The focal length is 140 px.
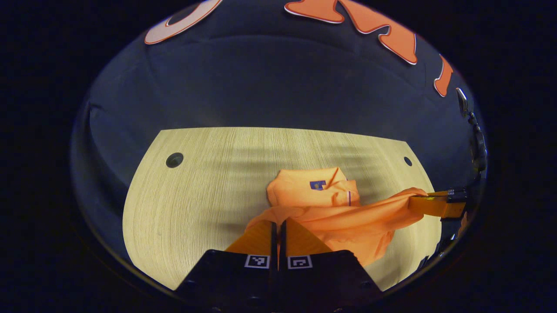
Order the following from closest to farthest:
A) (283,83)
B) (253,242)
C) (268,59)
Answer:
(253,242), (268,59), (283,83)

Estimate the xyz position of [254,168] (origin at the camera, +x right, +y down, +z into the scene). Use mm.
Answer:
(-54, 23, 306)

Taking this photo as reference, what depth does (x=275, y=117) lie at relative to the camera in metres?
0.36

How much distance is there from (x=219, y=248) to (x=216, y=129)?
35.7cm

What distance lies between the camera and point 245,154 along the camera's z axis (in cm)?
33.3

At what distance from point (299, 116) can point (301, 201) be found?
0.25 m

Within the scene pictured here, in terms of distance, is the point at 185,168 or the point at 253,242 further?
the point at 185,168

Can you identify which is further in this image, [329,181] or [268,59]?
[329,181]

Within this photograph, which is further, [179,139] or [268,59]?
[179,139]

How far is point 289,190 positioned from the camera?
0.27 metres

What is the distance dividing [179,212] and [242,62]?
36.8 cm

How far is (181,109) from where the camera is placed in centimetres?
29.0

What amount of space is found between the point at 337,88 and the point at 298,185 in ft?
0.93

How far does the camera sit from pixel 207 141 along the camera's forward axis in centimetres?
35.0

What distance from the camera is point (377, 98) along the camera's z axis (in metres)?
0.29

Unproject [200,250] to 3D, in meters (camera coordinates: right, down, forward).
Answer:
(-0.135, 0.180, 0.164)

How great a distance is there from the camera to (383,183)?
301mm

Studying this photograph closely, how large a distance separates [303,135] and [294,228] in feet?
1.09

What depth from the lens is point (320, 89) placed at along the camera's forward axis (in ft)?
0.94

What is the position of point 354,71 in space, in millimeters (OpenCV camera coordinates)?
(180, -238, 229)

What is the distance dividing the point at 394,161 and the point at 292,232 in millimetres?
482

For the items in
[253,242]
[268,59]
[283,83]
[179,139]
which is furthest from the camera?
[179,139]

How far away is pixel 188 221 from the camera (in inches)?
7.87
